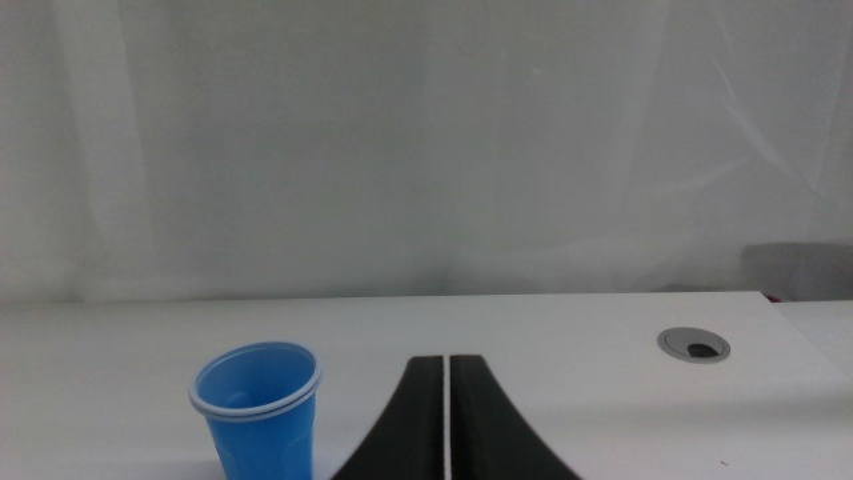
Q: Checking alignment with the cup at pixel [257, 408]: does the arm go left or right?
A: Left
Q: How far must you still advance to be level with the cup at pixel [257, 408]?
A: 15.7cm
